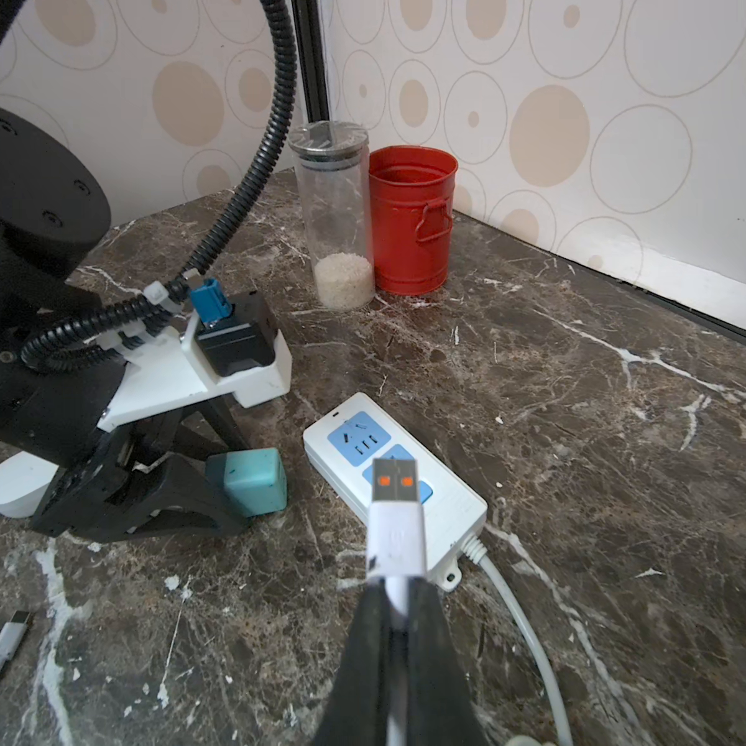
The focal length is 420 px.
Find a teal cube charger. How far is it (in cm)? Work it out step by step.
Pixel: (248, 472)
Edge pixels: (242, 450), (250, 516)
Size in pixels = √((250 - 242)² + (516 - 450)²) = 66 px
Real size ≈ 4.1 cm
Distance from the camera = focal length · real size / size in pixels = 420 · 4.1 / 66 = 26.1 cm
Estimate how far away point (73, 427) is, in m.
0.201
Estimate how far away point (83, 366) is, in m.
0.199
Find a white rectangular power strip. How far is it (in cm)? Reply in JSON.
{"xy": [356, 436], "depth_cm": 29.5}
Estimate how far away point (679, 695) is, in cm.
21.9
